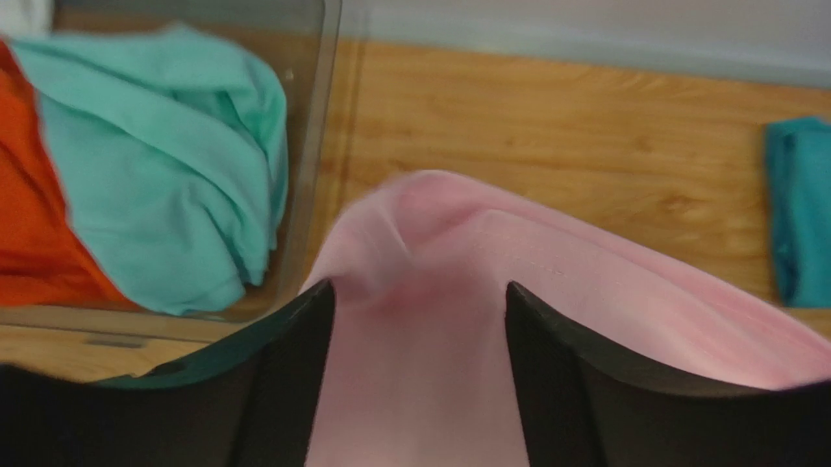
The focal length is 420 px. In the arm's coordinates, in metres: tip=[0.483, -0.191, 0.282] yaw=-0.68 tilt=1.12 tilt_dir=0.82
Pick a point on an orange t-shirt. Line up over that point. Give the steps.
Orange t-shirt: at (29, 224)
Where the gripper would land: (382, 322)
Gap right in the picture ≈ -0.265 m
Gap up in the picture ≈ 0.064 m
Picture right, in the arm's axes = (cos(yaw), sin(yaw)) = (cos(-0.68), sin(-0.68)) = (0.778, -0.629)
Picture up, in the arm's axes = (-sin(yaw), cos(yaw)) = (0.629, 0.778)
Move = gap right · picture right + gap up · picture up = -0.265 · (0.778, -0.629) + 0.064 · (0.629, 0.778) = (-0.166, 0.216) m
Target = tip + move = (0.483, -0.191) + (-0.166, 0.216) = (0.317, 0.025) m
Length of the move = √((-0.166)² + 0.216²) = 0.272 m
Lined up already (within 0.02 m)? 0.272 ≥ 0.02, so no
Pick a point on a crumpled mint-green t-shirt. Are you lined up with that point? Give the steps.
Crumpled mint-green t-shirt: at (166, 166)
Where the gripper would land: (382, 322)
Gap right in the picture ≈ -0.182 m
Gap up in the picture ≈ 0.118 m
Picture right, in the arm's axes = (cos(yaw), sin(yaw)) = (cos(-0.68), sin(-0.68)) = (0.778, -0.629)
Picture up, in the arm's axes = (-sin(yaw), cos(yaw)) = (0.629, 0.778)
Move = gap right · picture right + gap up · picture up = -0.182 · (0.778, -0.629) + 0.118 · (0.629, 0.778) = (-0.067, 0.206) m
Target = tip + move = (0.483, -0.191) + (-0.067, 0.206) = (0.416, 0.015) m
Length of the move = √((-0.067)² + 0.206²) = 0.217 m
Lined up (within 0.02 m)? 0.217 ≥ 0.02, so no
